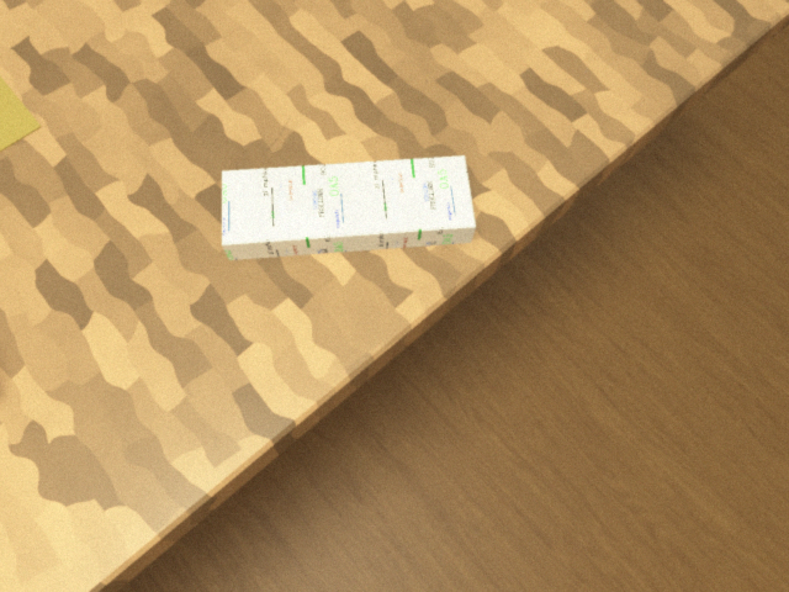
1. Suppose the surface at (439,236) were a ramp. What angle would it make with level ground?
roughly 90°
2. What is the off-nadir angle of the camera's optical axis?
roughly 21°
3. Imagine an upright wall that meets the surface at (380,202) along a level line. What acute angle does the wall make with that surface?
roughly 90°
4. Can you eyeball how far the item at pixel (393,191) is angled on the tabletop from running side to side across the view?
roughly 5°
